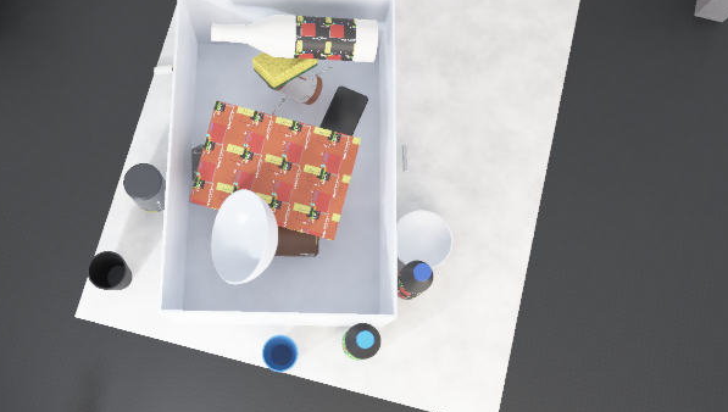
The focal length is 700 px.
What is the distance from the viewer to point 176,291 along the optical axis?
128.3 cm

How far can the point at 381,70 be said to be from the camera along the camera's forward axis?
148.4 cm

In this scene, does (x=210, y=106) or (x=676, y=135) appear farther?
(x=676, y=135)

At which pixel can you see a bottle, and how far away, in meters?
[306,37], 1.273 meters

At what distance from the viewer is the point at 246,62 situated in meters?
1.494

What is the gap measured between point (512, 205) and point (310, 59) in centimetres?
51.0

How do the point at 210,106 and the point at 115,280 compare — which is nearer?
the point at 115,280

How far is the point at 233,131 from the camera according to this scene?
1.267 metres

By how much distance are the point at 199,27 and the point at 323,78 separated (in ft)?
0.912

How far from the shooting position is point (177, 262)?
129.1 cm

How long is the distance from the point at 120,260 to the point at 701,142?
2.082 m

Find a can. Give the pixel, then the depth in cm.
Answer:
(145,187), 130.2 cm

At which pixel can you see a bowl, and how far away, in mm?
(423,238), 1436 mm

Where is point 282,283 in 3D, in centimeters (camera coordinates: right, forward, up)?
(-16.4, 138.9, -15.5)

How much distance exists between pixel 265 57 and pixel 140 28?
1350mm

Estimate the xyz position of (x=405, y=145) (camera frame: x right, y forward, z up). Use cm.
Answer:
(8.4, 147.6, 12.5)

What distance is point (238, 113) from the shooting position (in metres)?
1.269

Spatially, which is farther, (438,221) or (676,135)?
(676,135)

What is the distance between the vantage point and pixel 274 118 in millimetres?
1272

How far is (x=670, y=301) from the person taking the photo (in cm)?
241.5
